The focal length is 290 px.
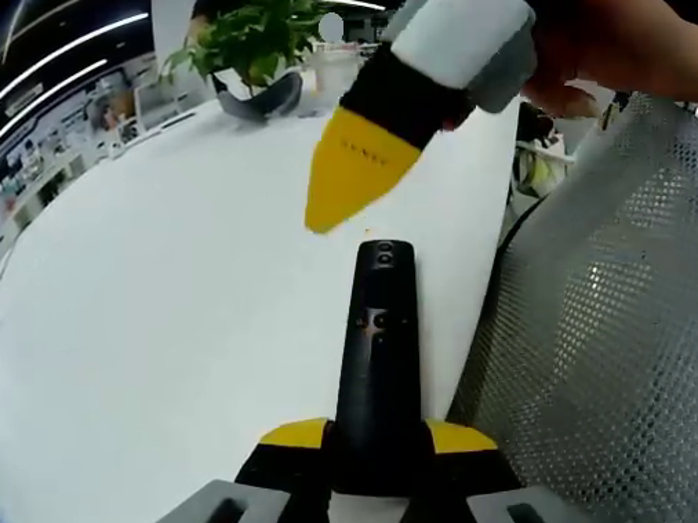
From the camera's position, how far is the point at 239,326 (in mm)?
174

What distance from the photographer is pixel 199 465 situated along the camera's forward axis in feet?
0.355

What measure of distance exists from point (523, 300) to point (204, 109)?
3.376ft

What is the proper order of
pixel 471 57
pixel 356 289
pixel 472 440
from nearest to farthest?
pixel 471 57
pixel 472 440
pixel 356 289

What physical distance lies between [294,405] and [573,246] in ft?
0.564

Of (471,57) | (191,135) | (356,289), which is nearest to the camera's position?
(471,57)

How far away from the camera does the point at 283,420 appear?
128 millimetres

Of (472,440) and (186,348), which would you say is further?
(186,348)

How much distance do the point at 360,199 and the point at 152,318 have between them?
192mm

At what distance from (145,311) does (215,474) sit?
142mm

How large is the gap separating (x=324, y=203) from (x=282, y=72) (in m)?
0.589

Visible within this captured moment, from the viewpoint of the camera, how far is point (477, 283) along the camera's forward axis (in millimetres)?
180

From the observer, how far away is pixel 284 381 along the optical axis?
0.144 m

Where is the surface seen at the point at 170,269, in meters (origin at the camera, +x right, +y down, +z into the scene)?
(-0.158, 0.005, 0.222)

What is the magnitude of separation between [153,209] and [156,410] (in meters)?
0.274

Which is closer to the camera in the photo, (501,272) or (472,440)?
(472,440)

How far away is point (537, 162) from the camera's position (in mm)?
930

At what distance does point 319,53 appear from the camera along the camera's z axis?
45.7cm

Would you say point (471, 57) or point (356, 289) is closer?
point (471, 57)

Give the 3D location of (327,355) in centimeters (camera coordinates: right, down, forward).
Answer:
(-1.2, 5.1, 15.4)

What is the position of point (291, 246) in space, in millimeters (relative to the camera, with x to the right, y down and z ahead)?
(-45, -12, 225)

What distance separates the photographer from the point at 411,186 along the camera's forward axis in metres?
0.279

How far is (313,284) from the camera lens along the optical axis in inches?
7.61
